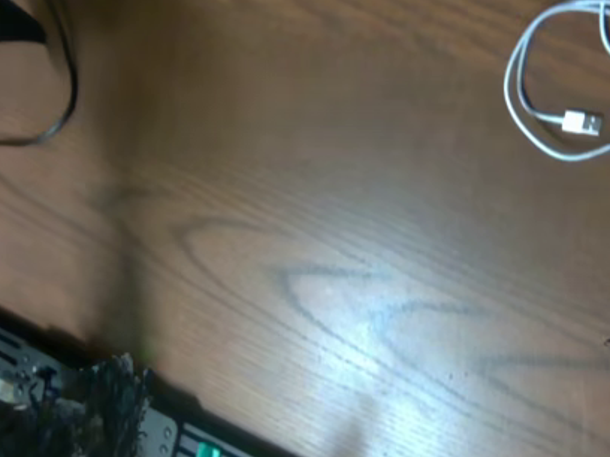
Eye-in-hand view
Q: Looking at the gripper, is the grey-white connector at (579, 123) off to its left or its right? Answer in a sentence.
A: With respect to the fingers, the grey-white connector at (579, 123) is located on the right.
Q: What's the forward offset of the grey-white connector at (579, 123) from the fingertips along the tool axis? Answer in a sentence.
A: Along the gripper's pointing direction, the grey-white connector at (579, 123) lies ahead of the fingertips by 11.1in.
